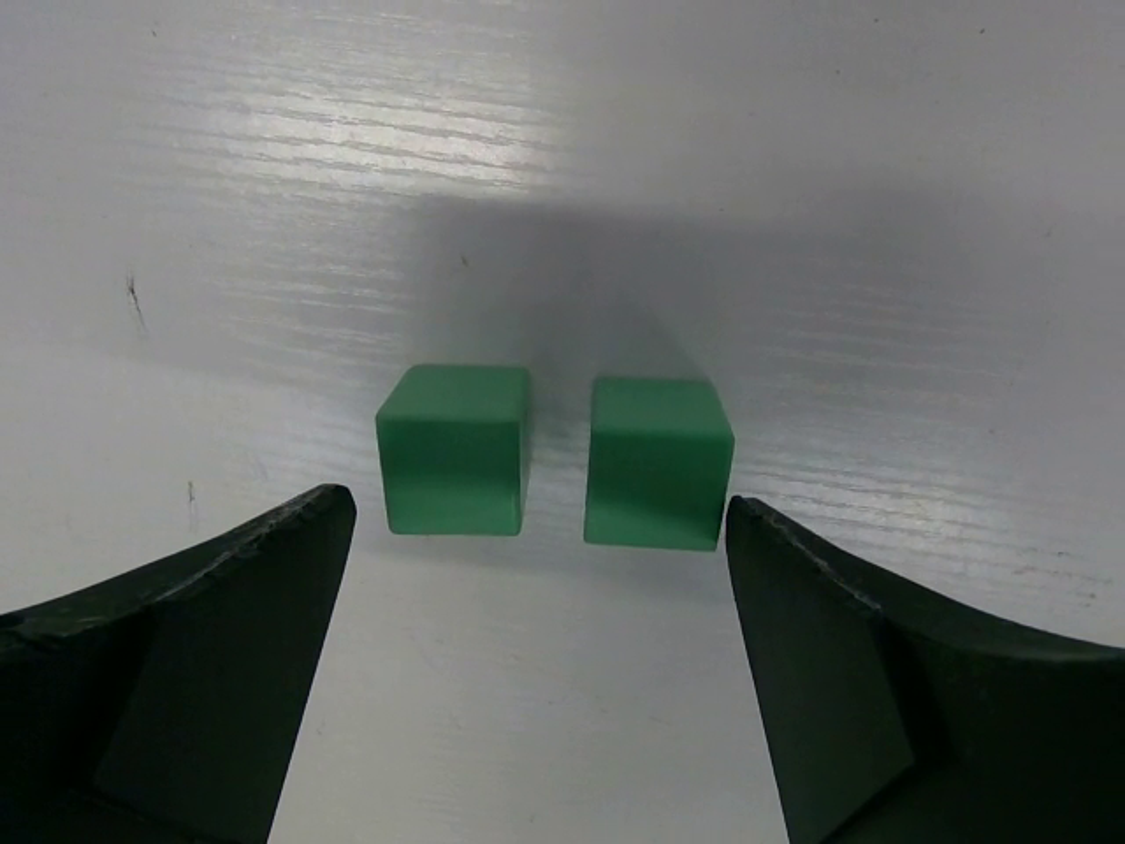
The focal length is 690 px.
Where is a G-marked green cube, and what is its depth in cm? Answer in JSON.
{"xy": [450, 426], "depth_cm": 14.1}
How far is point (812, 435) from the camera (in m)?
0.17
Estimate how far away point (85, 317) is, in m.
0.17
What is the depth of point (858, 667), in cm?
8.3
